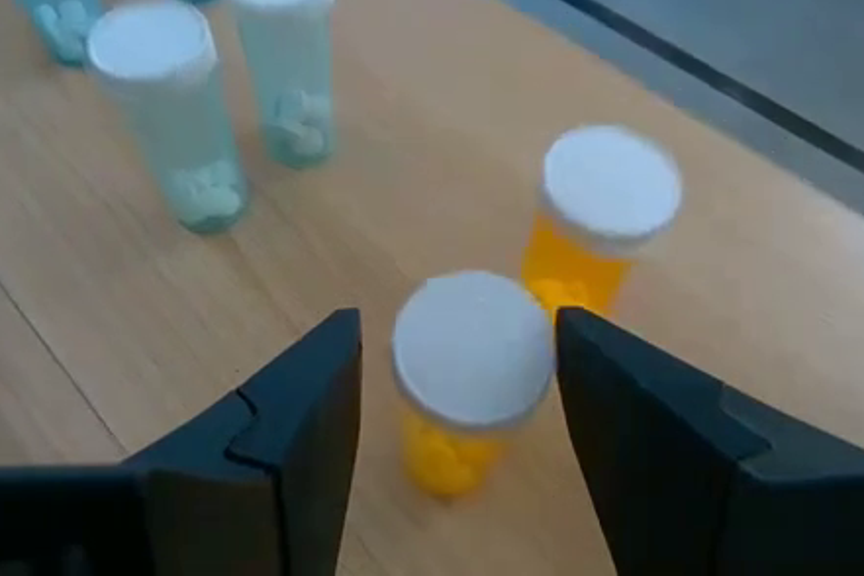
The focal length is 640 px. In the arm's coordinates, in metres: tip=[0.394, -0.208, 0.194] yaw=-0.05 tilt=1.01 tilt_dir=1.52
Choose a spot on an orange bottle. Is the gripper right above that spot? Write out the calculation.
Orange bottle: at (469, 359)
Going straight down, the gripper lands at: (470, 333)
Offset right in the picture ≈ -0.001 m
Offset up in the picture ≈ -0.009 m
Picture right, in the arm's axes = (cos(yaw), sin(yaw)) = (cos(-0.05), sin(-0.05)) = (0.999, -0.050)
Picture up, in the arm's axes = (-sin(yaw), cos(yaw)) = (0.050, 0.999)
Move = offset right × picture right + offset up × picture up = -0.001 × (0.999, -0.050) + (-0.009) × (0.050, 0.999) = (-0.001, -0.009) m
New position = tip + move = (0.394, -0.208) + (-0.001, -0.009) = (0.393, -0.217) m
Distance to move = √((-0.001)² + (-0.009)²) = 0.009 m
Lined up (within 0.02 m)? 0.009 < 0.02, so yes
